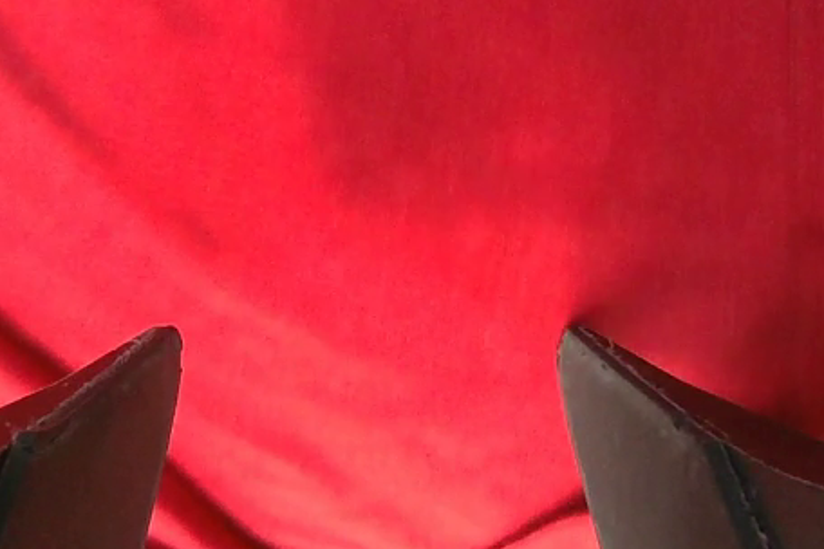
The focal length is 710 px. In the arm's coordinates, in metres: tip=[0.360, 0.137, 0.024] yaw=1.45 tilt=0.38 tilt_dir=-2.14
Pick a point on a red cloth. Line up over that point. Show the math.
Red cloth: at (365, 98)
Where the gripper would land: (395, 285)
Gap right in the image ≈ -0.006 m
Gap up in the image ≈ 0.048 m
Image right, in the arm's axes = (cos(yaw), sin(yaw)) = (cos(1.45), sin(1.45)) = (0.121, 0.993)
Image up, in the arm's axes = (-sin(yaw), cos(yaw)) = (-0.993, 0.121)
Move = gap right × image right + gap up × image up = -0.006 × (0.121, 0.993) + 0.048 × (-0.993, 0.121) = (-0.048, 0.000) m
Goal = tip + move = (0.360, 0.137) + (-0.048, 0.000) = (0.312, 0.137) m
Length of the move = √((-0.048)² + 0.000²) = 0.048 m
Already lined up (within 0.02 m)? 0.048 ≥ 0.02, so no
